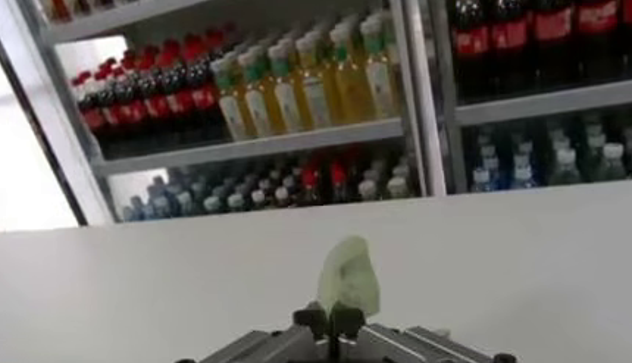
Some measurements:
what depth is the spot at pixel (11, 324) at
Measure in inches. The camera is 20.0 inches from the spot at pixel (11, 324).
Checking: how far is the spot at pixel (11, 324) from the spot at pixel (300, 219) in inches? Looks like 13.0 inches.
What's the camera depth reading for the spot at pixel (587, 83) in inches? Approximately 35.5 inches.
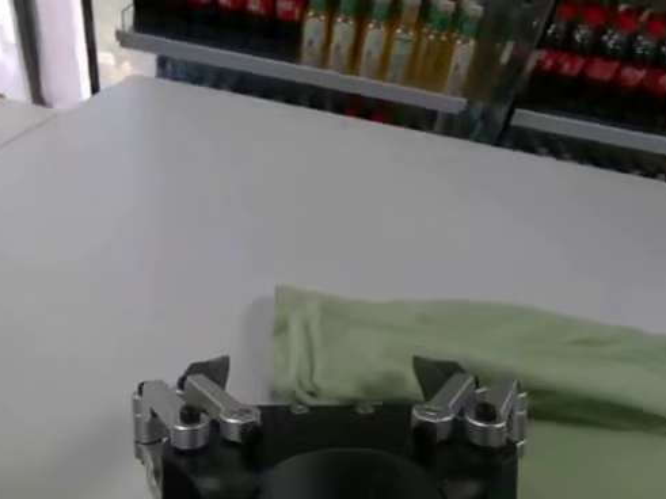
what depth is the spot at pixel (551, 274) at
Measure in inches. The camera is 16.3 inches from the spot at pixel (551, 274).
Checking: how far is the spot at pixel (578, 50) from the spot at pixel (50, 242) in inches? Looks like 46.7 inches.
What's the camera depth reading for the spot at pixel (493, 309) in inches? Approximately 13.3 inches.
